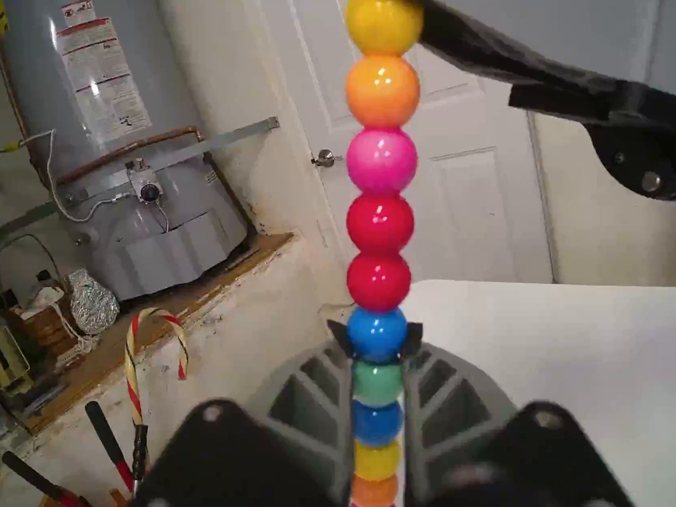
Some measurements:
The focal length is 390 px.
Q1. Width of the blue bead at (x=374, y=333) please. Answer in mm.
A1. Roughly 18 mm.

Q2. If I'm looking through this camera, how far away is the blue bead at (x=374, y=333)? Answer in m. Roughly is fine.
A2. Roughly 0.12 m.

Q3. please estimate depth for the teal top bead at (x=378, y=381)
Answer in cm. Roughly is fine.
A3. Roughly 12 cm.

